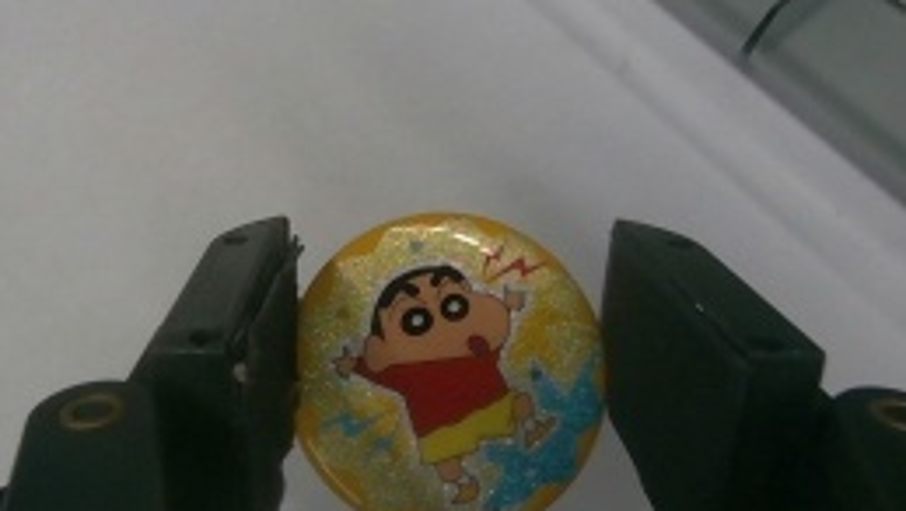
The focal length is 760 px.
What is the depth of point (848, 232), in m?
0.165
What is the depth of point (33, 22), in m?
0.193
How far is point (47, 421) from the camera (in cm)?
6.5
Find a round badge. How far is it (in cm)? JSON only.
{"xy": [449, 337], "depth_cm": 8.7}
